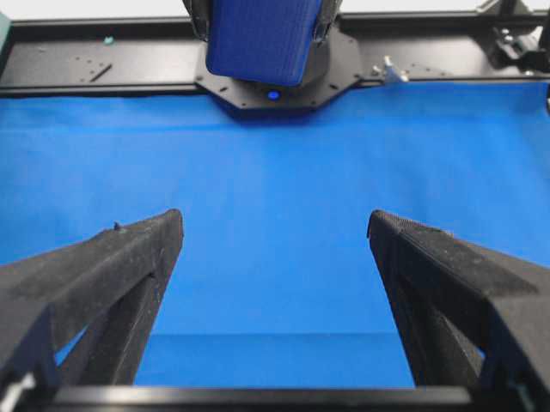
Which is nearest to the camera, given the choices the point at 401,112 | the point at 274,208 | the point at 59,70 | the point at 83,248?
the point at 83,248

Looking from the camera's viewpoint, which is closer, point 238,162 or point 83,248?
point 83,248

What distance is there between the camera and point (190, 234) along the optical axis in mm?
509

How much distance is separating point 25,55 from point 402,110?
1.652ft

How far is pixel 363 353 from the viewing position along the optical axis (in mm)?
426

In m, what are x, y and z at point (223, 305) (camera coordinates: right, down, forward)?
(-0.035, 0.086, 0.457)

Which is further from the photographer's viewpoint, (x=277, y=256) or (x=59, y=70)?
(x=59, y=70)

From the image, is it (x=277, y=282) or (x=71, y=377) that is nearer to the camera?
(x=71, y=377)

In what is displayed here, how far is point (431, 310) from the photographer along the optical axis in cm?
13.4

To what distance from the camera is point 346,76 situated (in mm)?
635

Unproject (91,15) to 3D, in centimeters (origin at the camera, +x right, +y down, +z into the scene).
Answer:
(-25.2, -27.2, 78.8)

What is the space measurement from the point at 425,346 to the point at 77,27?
0.758 meters

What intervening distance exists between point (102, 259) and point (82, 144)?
1.693 feet

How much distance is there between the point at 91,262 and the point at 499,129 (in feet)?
1.894

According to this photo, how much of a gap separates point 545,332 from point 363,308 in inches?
14.72

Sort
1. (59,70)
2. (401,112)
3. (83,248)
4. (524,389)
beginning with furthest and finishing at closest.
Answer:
(59,70), (401,112), (83,248), (524,389)

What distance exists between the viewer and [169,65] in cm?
70.9

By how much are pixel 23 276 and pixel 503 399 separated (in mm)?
86

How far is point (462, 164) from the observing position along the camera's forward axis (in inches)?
22.17

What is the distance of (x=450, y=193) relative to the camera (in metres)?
0.536

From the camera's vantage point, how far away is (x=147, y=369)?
1.369ft

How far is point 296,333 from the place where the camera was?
43.9cm

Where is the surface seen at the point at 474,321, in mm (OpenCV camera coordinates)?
(36, 20, 94)
